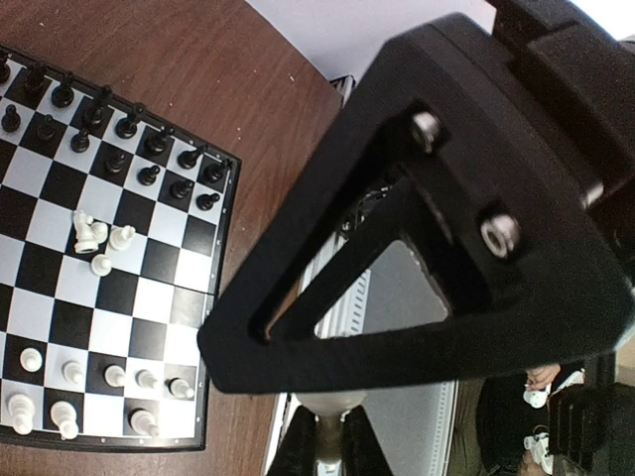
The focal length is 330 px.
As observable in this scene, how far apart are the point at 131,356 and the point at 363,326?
0.32 m

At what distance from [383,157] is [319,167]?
1.2cm

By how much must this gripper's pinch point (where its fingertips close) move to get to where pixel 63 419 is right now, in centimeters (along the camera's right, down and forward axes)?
(-16.5, 5.4, 5.1)

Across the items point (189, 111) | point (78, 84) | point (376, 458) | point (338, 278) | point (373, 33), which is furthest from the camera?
point (373, 33)

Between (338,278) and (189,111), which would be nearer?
(338,278)

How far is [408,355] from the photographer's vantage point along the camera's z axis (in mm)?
51

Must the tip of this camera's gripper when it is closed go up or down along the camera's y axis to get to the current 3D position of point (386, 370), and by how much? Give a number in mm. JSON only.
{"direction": "up", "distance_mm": 32}

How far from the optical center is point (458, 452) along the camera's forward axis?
778 millimetres

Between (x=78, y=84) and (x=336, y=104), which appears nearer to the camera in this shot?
(x=78, y=84)

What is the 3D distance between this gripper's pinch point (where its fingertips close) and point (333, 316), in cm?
33.0

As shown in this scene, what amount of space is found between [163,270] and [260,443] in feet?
0.67

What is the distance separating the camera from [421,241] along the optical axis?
0.342ft

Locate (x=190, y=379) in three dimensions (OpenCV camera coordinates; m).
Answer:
(-0.114, 0.110, 0.249)

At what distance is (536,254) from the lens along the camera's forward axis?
0.04m

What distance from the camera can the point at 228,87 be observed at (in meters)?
0.35

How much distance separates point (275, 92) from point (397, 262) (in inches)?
13.50

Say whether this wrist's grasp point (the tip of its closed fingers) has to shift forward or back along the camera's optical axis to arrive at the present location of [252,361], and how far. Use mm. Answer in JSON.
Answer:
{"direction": "back", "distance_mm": 30}

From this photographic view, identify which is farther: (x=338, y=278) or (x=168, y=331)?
(x=168, y=331)

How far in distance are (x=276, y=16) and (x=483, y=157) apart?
51.8cm

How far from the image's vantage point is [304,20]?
439 mm

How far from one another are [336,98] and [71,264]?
1.520 feet

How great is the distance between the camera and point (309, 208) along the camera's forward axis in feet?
0.20

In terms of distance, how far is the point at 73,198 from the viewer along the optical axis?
0.646 feet

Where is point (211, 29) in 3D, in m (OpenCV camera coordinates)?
(-0.141, -0.267, 0.334)

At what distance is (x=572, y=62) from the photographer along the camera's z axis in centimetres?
4.0

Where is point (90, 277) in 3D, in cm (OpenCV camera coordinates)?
(-17.1, 2.2, 20.1)

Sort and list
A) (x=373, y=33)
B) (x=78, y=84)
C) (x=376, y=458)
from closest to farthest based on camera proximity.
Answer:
(x=376, y=458) → (x=78, y=84) → (x=373, y=33)
